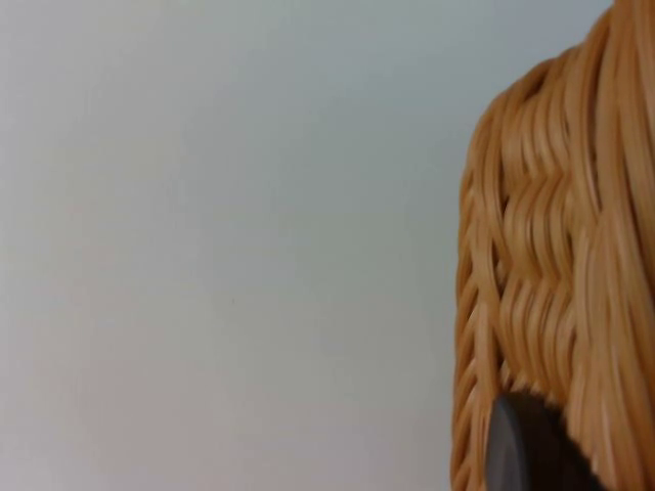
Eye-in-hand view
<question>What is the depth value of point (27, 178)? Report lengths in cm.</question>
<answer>Close to 23.1 centimeters.</answer>
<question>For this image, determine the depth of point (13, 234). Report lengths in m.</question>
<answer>About 0.226 meters from the camera.</answer>
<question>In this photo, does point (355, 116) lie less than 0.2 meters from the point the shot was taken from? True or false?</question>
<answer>False</answer>
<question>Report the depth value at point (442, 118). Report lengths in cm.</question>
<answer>Estimated at 30.5 centimeters.</answer>
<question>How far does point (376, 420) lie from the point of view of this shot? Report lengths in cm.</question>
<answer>Somewhere near 26.4 centimeters.</answer>
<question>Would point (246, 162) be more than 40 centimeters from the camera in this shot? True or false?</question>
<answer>False</answer>
